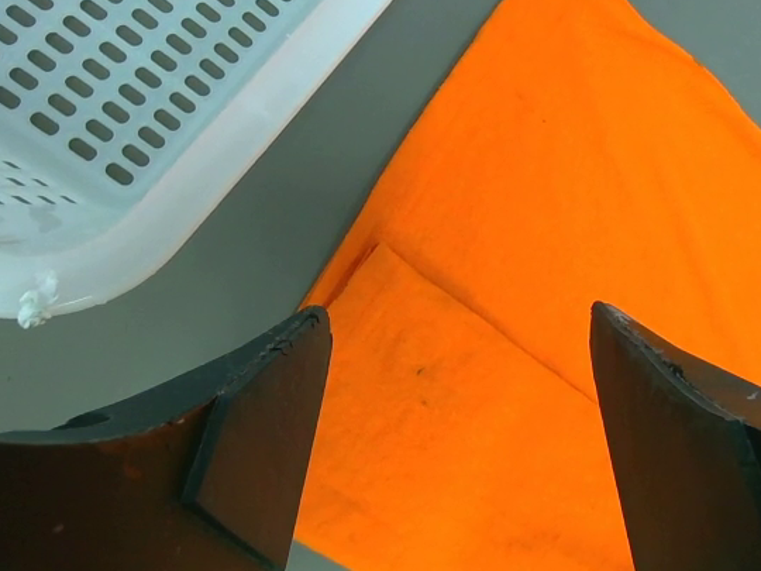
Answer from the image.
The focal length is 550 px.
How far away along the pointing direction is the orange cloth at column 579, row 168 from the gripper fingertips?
140mm more.

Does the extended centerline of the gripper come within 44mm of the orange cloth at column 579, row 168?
no

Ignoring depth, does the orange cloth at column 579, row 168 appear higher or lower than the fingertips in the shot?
The orange cloth at column 579, row 168 is higher in the shot.

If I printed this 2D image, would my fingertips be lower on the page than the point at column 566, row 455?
No.

